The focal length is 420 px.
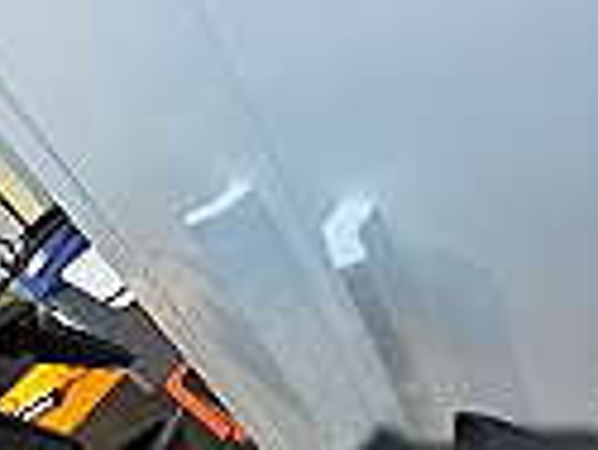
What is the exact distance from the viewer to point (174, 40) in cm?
15.4

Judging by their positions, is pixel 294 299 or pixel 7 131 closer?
pixel 294 299

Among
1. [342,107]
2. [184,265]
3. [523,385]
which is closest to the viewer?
[342,107]

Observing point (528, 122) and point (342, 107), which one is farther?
point (342, 107)

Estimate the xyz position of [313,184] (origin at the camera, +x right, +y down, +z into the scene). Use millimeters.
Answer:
(5, -15, 159)

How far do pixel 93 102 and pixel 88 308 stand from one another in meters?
1.254

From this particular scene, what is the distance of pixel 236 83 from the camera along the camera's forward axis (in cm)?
14.8

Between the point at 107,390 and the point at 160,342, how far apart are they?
15.33 inches

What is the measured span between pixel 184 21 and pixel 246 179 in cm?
6.9

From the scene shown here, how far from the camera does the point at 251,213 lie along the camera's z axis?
0.628 feet

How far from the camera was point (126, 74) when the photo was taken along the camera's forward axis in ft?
0.629

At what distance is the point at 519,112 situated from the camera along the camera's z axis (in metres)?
0.099

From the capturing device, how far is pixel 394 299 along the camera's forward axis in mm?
153

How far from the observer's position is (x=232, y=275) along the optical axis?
7.92 inches

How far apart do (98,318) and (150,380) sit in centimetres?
34.6

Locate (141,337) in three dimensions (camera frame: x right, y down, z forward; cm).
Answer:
(-57.1, 40.8, 145.3)

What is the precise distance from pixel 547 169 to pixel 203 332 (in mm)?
396

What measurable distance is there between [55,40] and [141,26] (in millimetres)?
93

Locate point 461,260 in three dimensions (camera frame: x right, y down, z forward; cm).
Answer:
(5.2, 1.2, 14.0)

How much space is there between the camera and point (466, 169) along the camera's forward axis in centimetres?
11.7

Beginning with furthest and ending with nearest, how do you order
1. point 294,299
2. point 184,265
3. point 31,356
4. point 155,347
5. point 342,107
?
point 155,347
point 184,265
point 31,356
point 294,299
point 342,107

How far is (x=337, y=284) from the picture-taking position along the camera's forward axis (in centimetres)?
19.6

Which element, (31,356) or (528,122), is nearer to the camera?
(528,122)
